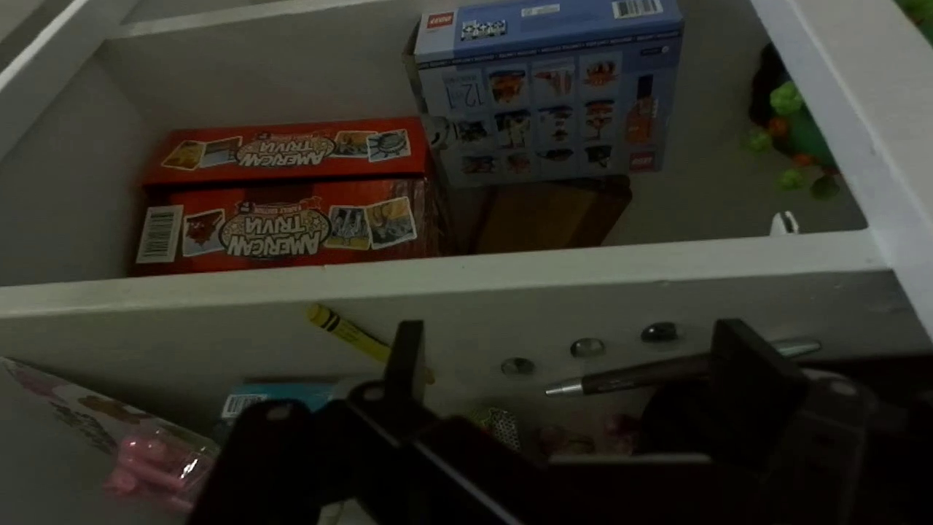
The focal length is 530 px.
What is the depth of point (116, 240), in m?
0.47
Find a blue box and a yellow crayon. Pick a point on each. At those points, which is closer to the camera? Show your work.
Blue box: at (549, 74), depth ≈ 39.8 cm
Yellow crayon: at (325, 318), depth ≈ 25.2 cm
Depths: 25.2 < 39.8
Closer to the camera: yellow crayon
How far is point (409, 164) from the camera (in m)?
0.47
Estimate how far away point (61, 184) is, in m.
0.43
